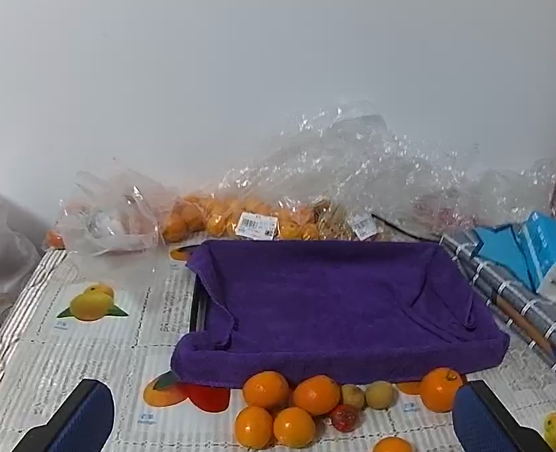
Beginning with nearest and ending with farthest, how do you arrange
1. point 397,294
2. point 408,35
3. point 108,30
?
point 397,294
point 108,30
point 408,35

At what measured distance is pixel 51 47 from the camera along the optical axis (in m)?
0.537

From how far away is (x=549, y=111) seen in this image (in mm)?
657

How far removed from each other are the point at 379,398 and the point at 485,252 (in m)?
0.297

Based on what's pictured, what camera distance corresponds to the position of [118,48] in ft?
1.827

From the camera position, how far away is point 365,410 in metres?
0.342

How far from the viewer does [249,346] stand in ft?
1.304

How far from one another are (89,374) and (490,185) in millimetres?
711

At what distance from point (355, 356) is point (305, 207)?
306 millimetres

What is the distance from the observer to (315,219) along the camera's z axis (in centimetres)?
61.6

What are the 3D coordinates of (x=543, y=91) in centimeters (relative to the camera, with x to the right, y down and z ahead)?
(51.0, -27.5, 63.8)

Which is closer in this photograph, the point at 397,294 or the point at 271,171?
the point at 397,294

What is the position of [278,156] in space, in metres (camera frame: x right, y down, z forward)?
(0.001, -0.112, 0.647)

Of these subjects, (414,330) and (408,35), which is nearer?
(414,330)

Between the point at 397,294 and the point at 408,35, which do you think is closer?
the point at 397,294

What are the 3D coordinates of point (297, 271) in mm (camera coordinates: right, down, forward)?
(25, 59, 528)

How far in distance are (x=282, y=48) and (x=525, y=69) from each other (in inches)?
17.79

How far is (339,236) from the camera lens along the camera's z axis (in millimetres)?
584

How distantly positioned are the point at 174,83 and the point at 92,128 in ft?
0.508

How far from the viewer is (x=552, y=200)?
731 millimetres

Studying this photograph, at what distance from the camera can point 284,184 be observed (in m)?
0.637

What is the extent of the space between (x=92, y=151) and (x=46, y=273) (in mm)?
226

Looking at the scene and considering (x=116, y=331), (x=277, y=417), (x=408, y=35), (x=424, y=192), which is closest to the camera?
(x=277, y=417)
